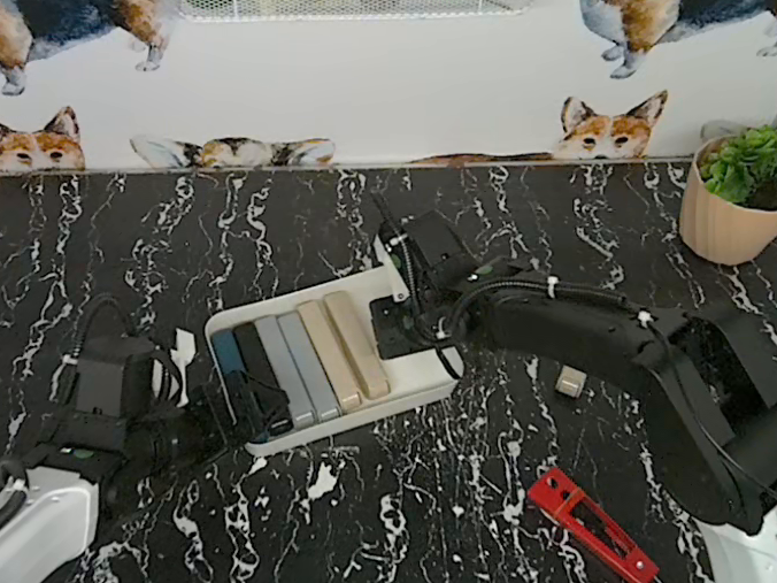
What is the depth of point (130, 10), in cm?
107.7
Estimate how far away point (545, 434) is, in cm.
97.1
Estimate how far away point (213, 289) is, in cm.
111.1
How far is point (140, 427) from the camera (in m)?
0.755
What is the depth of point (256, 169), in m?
1.275
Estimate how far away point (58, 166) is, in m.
1.273
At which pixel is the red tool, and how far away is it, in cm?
(554, 493), 90.7 cm
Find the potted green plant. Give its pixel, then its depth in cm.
(745, 188), 103.2 cm
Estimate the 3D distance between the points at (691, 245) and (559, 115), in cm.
25.6
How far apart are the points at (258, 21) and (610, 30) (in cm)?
48.4
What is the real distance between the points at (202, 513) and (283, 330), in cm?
22.5
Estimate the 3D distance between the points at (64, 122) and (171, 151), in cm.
15.4
